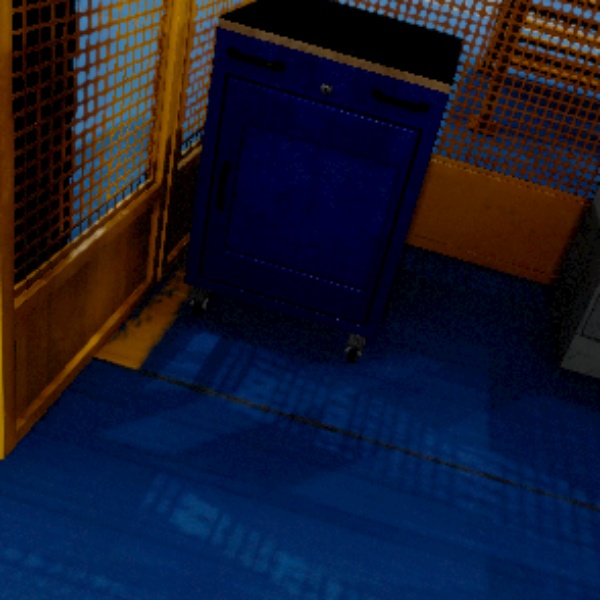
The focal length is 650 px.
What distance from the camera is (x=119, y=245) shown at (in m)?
2.47

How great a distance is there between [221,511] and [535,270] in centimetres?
220

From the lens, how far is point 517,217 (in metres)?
3.36

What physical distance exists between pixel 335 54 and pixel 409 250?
1670 millimetres

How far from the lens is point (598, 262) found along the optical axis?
2.72 meters

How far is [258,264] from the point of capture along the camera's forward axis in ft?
8.46

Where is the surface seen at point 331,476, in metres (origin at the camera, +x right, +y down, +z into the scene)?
(0.12, 0.57, 2.28)

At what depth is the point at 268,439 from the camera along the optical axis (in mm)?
2362

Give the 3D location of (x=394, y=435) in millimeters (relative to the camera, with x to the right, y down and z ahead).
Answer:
(364, 480, 2462)

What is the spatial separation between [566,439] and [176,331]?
5.26 feet

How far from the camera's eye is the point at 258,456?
7.55 feet

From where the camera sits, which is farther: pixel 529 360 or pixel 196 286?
pixel 529 360

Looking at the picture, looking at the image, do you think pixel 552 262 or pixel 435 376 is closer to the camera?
pixel 435 376

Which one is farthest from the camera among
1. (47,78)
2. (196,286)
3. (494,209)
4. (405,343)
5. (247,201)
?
(494,209)

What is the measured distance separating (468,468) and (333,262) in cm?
89

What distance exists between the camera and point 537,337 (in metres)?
3.10

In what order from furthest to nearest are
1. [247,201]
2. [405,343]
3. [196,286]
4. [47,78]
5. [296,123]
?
[405,343], [196,286], [247,201], [296,123], [47,78]

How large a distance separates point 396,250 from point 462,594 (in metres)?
1.11

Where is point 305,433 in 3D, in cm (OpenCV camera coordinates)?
(4, 45, 241)

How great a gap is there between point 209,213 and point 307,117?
565 millimetres

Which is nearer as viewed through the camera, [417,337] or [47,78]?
[47,78]

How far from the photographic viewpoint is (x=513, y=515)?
2.26 m

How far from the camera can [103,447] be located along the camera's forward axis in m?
2.24
